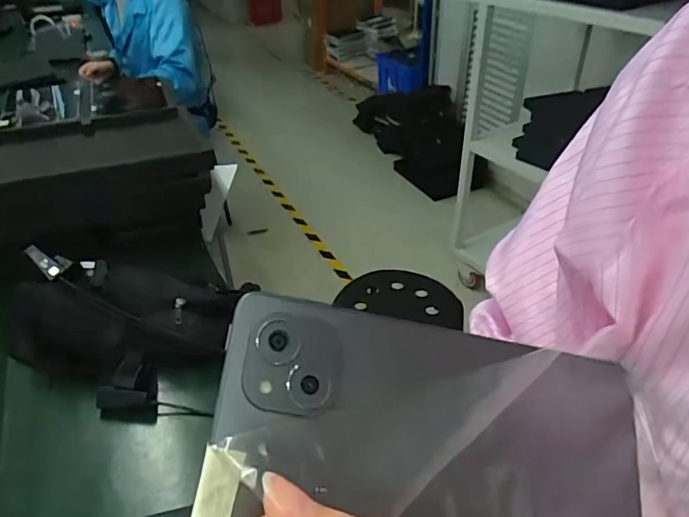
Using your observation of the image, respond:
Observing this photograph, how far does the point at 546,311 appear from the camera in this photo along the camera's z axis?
27.7 centimetres

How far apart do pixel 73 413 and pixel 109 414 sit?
5.1 centimetres

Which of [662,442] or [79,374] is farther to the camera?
[79,374]

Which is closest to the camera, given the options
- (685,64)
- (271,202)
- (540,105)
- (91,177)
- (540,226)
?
(685,64)

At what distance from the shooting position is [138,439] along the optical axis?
0.65 metres

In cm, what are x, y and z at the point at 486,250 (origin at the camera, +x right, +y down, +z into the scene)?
(53.3, -3.0, 193.6)

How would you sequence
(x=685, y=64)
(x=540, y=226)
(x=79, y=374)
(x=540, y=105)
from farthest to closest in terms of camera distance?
(x=540, y=105) → (x=79, y=374) → (x=540, y=226) → (x=685, y=64)

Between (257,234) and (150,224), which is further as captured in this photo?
(257,234)

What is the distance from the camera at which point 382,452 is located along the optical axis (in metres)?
0.17

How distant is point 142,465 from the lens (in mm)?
612

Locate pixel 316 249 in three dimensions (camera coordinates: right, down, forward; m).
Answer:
(-0.127, -0.040, 2.283)

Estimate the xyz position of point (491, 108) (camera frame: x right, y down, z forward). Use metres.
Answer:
(0.651, -0.665, 2.290)

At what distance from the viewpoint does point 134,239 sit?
0.98m

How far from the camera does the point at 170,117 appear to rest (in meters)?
1.22

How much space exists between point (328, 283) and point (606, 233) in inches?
76.59

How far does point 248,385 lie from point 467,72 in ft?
8.63

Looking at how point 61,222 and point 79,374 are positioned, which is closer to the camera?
point 79,374

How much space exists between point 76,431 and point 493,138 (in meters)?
1.40

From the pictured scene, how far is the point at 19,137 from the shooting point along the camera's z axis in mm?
1149

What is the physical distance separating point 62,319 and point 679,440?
2.511 ft

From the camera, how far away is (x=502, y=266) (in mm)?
293

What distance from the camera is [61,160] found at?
1.20 m

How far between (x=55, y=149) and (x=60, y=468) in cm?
84.7
